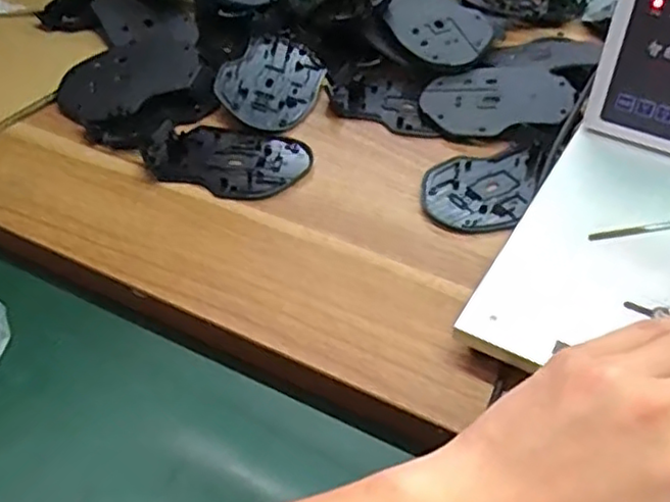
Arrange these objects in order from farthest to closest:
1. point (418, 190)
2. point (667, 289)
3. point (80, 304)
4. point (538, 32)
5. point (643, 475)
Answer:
point (538, 32)
point (418, 190)
point (80, 304)
point (667, 289)
point (643, 475)

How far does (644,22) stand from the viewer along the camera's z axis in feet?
1.365

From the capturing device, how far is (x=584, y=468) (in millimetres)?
236

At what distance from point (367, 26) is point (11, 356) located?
377mm

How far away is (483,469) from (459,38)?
0.401 m

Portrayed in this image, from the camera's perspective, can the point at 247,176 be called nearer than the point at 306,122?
Yes

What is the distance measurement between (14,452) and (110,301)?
10.0 cm

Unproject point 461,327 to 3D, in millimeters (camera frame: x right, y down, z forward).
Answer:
(65, 39, 356)

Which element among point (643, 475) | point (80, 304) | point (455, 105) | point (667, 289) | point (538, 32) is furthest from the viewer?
point (538, 32)

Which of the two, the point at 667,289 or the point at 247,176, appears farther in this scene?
the point at 247,176

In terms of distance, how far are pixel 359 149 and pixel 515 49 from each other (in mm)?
188

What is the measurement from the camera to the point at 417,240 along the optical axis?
43.9 cm

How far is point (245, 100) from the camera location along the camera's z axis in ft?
1.743

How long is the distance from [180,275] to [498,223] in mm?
204

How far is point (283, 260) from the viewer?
1.400ft

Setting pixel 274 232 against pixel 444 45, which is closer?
pixel 274 232

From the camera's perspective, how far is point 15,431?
0.376 meters

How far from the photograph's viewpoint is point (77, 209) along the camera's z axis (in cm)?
46.5

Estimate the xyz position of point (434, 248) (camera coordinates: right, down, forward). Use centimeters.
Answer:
(6.2, -0.2, 43.4)

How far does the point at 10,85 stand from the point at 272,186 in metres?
0.385

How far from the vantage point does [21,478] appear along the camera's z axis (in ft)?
1.171

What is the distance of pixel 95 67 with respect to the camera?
561 millimetres

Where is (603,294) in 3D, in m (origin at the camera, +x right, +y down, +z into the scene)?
(0.145, 0.023, 0.373)
